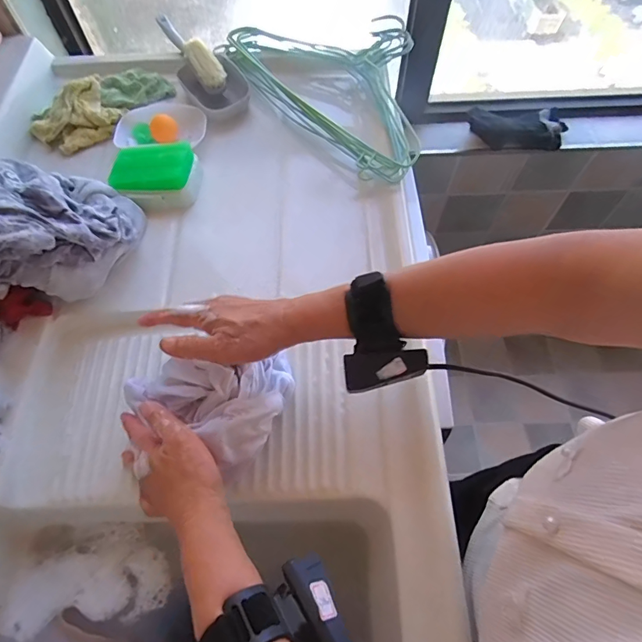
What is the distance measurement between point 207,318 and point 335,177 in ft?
1.098

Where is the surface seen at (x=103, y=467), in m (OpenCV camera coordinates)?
(-0.225, 0.152, 0.436)

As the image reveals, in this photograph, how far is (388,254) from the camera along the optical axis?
0.508 m

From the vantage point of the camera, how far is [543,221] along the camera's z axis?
3.607ft

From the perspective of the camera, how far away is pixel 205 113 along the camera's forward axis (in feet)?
2.000

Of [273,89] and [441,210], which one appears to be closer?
[273,89]

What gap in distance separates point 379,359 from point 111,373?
31.9cm

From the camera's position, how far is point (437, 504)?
1.269ft

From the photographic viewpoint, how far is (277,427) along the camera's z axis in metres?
0.446

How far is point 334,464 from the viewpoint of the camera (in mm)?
416

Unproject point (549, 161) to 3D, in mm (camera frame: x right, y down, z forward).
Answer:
(492, -342, 926)

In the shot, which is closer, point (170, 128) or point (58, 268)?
point (58, 268)

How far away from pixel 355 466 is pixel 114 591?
0.946 ft

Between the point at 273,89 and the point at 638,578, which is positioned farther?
the point at 273,89

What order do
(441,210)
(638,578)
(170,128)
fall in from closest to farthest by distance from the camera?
1. (638,578)
2. (170,128)
3. (441,210)

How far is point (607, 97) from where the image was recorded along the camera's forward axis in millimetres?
924

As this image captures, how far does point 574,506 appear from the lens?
247mm

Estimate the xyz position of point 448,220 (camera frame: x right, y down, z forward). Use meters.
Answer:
(0.330, -0.260, 1.108)

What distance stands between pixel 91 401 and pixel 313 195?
0.372 m

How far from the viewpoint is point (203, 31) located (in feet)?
2.613

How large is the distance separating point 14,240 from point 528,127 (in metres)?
0.927

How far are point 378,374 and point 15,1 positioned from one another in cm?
84.0

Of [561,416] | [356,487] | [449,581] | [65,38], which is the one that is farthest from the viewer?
[561,416]
